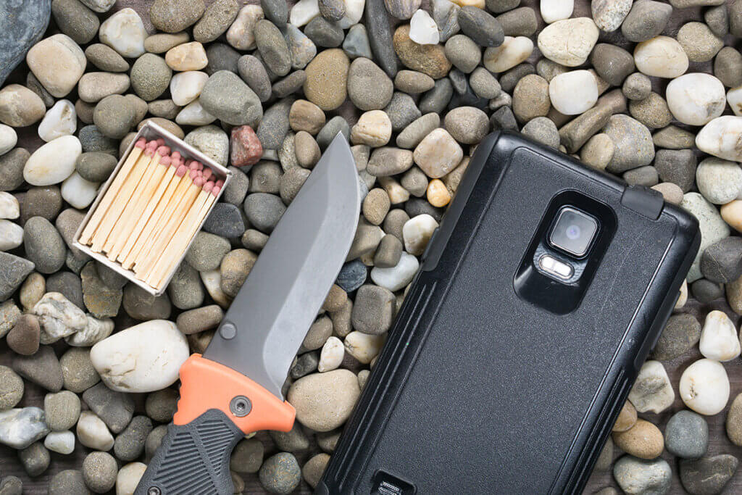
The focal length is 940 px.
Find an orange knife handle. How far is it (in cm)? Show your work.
Location: (229, 397)
Edges: (180, 379), (293, 421)
Size in pixels = √((293 - 180)² + (421 - 379)²) = 121 px
Actual size ≈ 4.3 cm
Depth = focal length · actual size / size in pixels = 940 · 4.3 / 121 = 33.4 cm
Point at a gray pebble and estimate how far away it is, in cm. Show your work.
Location: (230, 99)
Edges: (206, 82), (259, 119)
Size in pixels = √((259 - 206)² + (119 - 82)²) = 65 px
Actual size ≈ 2.4 cm
Depth = focal length · actual size / size in pixels = 940 · 2.4 / 65 = 34.7 cm
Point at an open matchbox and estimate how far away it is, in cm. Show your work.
Location: (180, 254)
Edges: (119, 272), (185, 143)
Size in pixels = √((185 - 119)² + (272 - 143)²) = 145 px
Actual size ≈ 5.2 cm
Depth = focal length · actual size / size in pixels = 940 · 5.2 / 145 = 33.7 cm
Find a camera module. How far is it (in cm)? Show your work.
Location: (573, 231)
Edges: (569, 254), (577, 209)
Size in pixels = √((577 - 569)² + (254 - 209)²) = 46 px
Actual size ≈ 1.6 cm
Depth = focal length · actual size / size in pixels = 940 · 1.6 / 46 = 32.7 cm
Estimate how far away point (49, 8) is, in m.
0.35
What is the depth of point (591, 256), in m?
0.34
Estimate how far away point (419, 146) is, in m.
0.36
